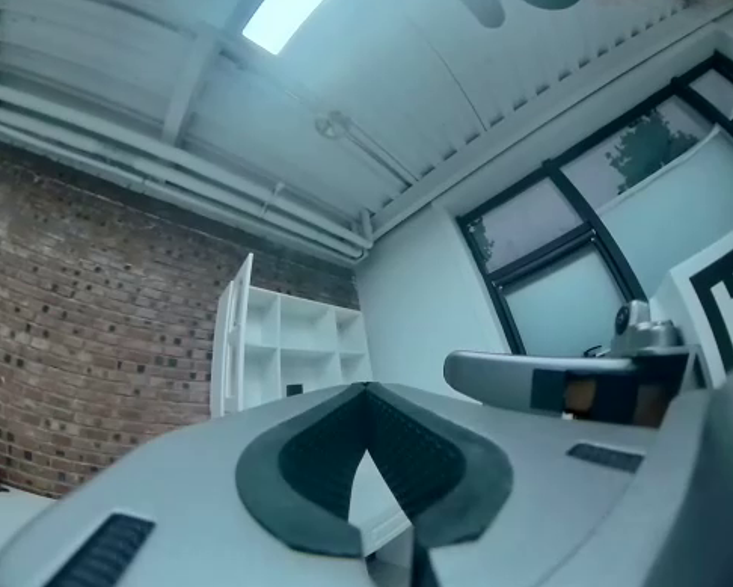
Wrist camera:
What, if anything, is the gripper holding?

Nothing that can be seen.

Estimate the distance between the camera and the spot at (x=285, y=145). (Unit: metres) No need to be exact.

1.4 metres

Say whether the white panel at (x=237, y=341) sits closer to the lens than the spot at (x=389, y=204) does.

yep

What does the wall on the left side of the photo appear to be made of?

The wall on the left appears to be made of bricks.

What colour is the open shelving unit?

White.

